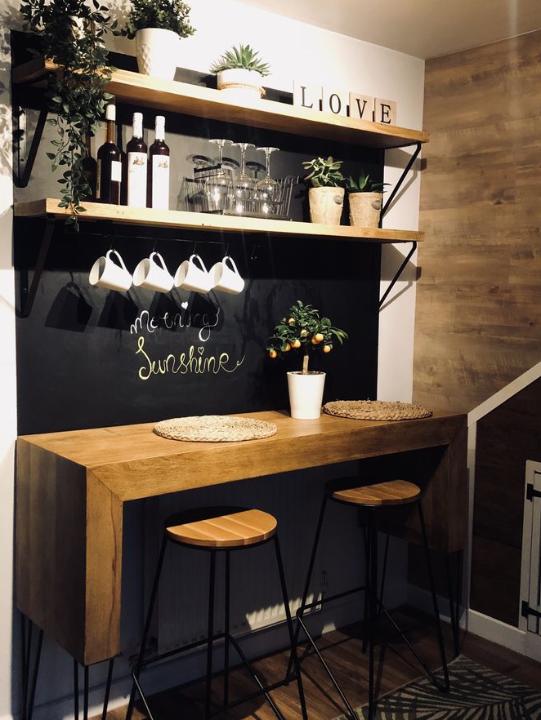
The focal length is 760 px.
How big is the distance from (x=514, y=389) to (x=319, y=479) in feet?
2.84

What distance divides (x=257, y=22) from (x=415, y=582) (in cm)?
249

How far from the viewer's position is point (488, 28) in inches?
116

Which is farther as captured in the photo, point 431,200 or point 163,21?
point 431,200

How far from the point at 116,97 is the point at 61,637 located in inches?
62.9

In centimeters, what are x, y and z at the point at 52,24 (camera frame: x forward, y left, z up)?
(206, 59, 91)

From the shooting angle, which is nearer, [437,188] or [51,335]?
[51,335]

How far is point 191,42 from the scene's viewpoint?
262cm

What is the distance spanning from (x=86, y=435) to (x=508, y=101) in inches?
82.5

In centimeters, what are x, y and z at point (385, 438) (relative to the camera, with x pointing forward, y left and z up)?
(271, -41, -28)

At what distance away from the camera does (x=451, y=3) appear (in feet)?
8.82

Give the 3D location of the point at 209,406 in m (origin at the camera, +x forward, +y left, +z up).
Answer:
(2.78, 0.22, -0.17)

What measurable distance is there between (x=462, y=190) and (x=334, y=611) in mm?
1878

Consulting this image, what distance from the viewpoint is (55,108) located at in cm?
211

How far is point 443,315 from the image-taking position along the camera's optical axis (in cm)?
334

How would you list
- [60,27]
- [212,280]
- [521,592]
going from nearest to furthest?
[60,27]
[212,280]
[521,592]

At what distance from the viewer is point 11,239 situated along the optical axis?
2278mm

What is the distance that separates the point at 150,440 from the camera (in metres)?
2.31

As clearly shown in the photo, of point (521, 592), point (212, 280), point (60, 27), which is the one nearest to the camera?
point (60, 27)

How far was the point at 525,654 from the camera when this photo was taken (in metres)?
3.05

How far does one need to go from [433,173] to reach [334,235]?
85 cm

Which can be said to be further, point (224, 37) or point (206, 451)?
point (224, 37)

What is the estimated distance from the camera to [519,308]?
10.00 feet
